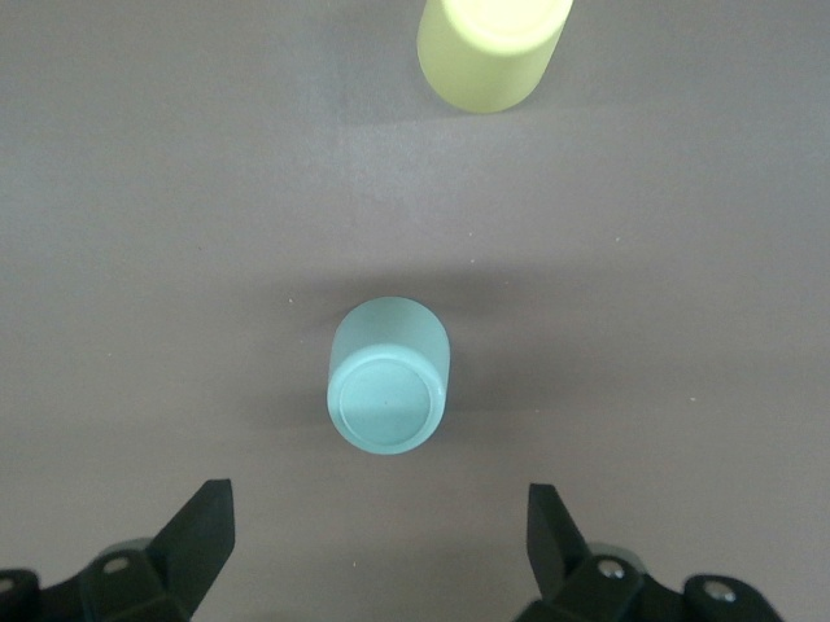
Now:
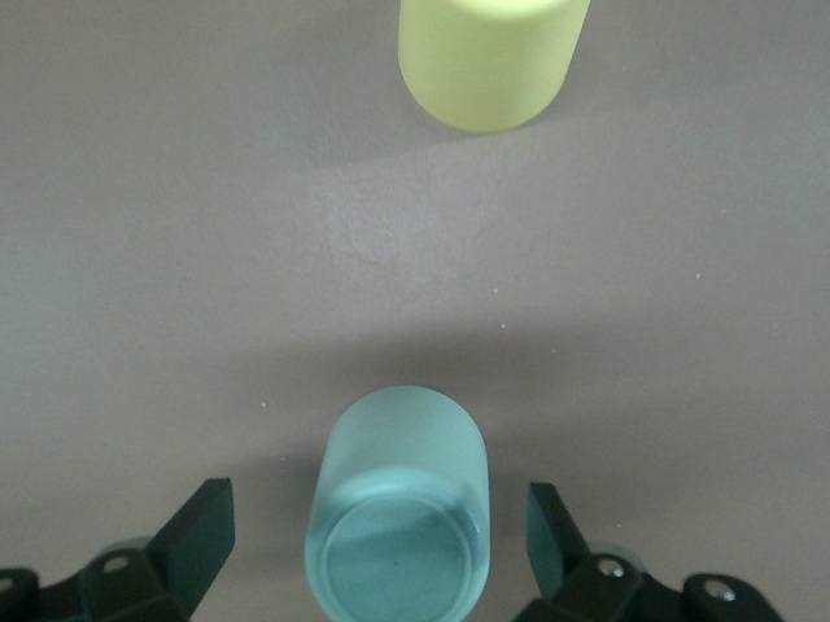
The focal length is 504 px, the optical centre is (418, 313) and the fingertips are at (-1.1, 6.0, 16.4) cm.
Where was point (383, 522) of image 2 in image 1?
[378, 377]
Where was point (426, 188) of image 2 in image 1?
[427, 150]
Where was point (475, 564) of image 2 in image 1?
[435, 409]
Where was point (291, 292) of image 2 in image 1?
[318, 219]
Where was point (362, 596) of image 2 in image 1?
[363, 421]
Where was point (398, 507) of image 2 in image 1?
[389, 369]
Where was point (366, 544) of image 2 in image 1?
[366, 390]
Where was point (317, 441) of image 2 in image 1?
[328, 330]
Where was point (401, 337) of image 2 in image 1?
[396, 261]
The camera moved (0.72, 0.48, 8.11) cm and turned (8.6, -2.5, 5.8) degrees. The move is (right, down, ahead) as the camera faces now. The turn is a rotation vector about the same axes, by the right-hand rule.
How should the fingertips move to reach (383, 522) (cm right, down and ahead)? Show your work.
Same point in image 1: (378, 377)
Lens distortion: small
With the camera's turn undone = (378, 377) rotated by (-8.6, 2.5, -5.8) degrees = (410, 458)
Parallax in y = 458 - 522 = -64 px
Pixels from centre = 458 - 313 = 145 px
Depth = (focal length * move down - pixels from centre * move ahead) / parallax = (504 * 0.48 - 145 * 8.11) / (-64) = (241.92 - 1175.95) / (-64) = -934.03 / (-64) = 14.6 cm
Right of the camera = (x - centre x) * depth / focal length = (383 - 418) * 14.6 / 504 = -1.0 cm
Down from the camera = (y - centre y) * depth / focal length = (522 - 313) * 14.6 / 504 = 6.1 cm
From the fingertips = (right, down, depth) - fingertips = (-1.0, 6.1, 14.6) - (-1.1, 6.0, 16.4) = (0.1, 0.1, -1.8) cm
Would the fingertips close on that exact spot? yes
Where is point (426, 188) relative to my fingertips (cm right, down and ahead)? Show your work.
Same point in image 1: (427, 150)
Lens distortion: small
With the camera's turn undone = (427, 150) rotated by (-8.6, 2.5, -5.8) degrees = (436, 229)
Parallax in y = 229 - 188 = 41 px
Pixels from centre = 229 - 313 = -84 px
Depth = (focal length * move down - pixels from centre * move ahead) / parallax = (504 * 0.48 - (-84) * 8.11) / 41 = (241.92 - (-681.24)) / 41 = 923.16 / 41 = 22.5 cm
Right of the camera = (x - centre x) * depth / focal length = (426 - 418) * 22.5 / 504 = 0.4 cm
Down from the camera = (y - centre y) * depth / focal length = (188 - 313) * 22.5 / 504 = -5.6 cm
From the fingertips = (right, down, depth) - fingertips = (0.4, -5.6, 22.5) - (-1.1, 6.0, 16.4) = (1.5, -11.6, 6.1) cm
Would the fingertips close on that exact spot? no
